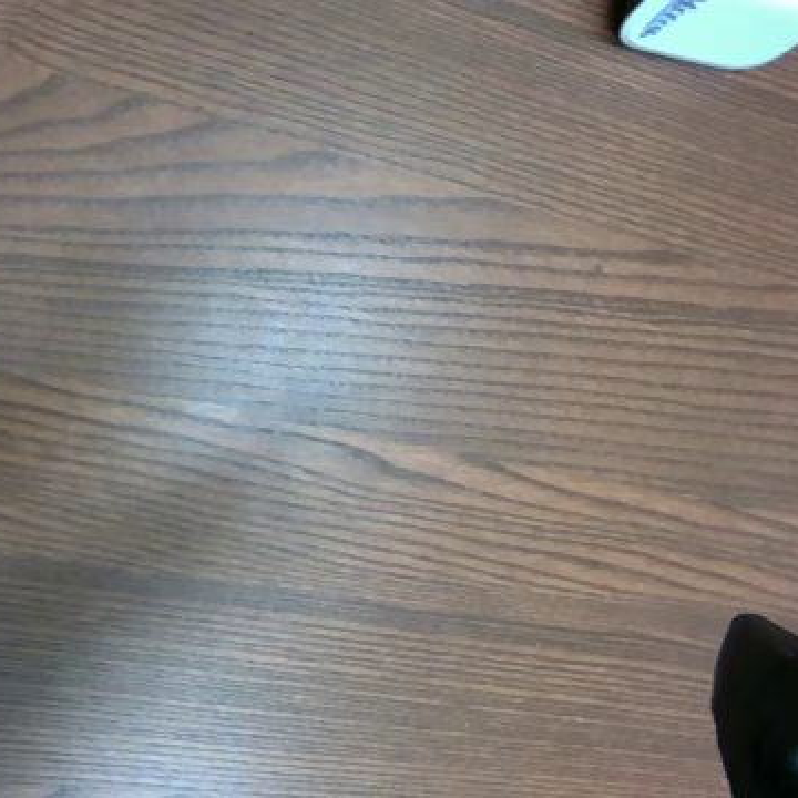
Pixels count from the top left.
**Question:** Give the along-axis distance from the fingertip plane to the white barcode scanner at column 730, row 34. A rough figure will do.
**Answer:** 30 centimetres

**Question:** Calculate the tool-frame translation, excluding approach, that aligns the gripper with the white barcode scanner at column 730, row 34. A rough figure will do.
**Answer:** 19 centimetres to the right / 8 centimetres up

